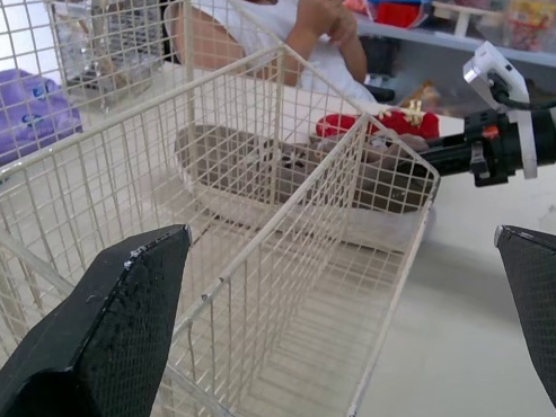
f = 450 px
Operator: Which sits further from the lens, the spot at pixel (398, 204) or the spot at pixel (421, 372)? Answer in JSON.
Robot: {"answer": "spot at pixel (398, 204)"}
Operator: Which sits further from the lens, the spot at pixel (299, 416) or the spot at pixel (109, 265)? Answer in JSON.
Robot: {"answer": "spot at pixel (299, 416)"}
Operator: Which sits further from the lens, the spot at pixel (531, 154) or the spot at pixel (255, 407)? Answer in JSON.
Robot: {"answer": "spot at pixel (531, 154)"}
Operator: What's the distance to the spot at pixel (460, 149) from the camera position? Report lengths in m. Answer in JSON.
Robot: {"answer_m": 0.369}
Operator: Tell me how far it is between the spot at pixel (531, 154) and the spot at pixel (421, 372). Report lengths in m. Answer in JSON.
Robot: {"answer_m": 0.191}
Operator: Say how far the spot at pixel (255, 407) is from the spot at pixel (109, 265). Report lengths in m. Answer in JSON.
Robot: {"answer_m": 0.238}
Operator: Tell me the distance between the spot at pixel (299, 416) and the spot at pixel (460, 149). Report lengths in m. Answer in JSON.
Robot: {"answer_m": 0.249}
